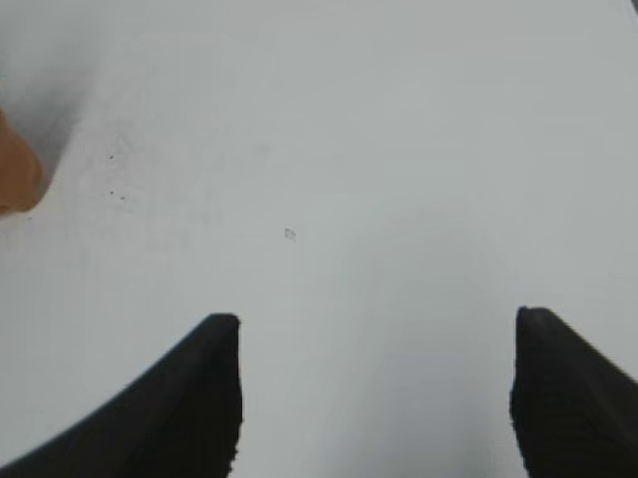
forward gap from fingertips along the tool axis to the bottle near (x=8, y=172) - 289mm
required lateral move for the bottle near (x=8, y=172) - left
